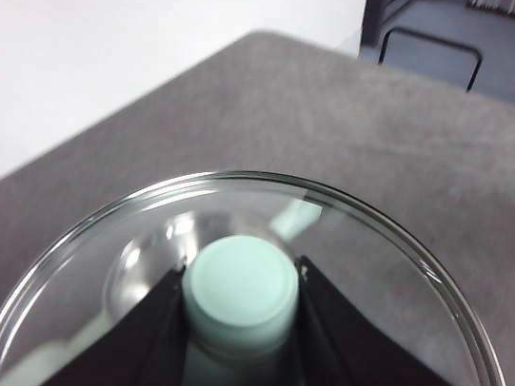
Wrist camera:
Between the mint-green knob and the lid seen at 93,275, the nearer to the camera turns out to be the mint-green knob.
Edge to edge, the mint-green knob spans 2.7 cm.
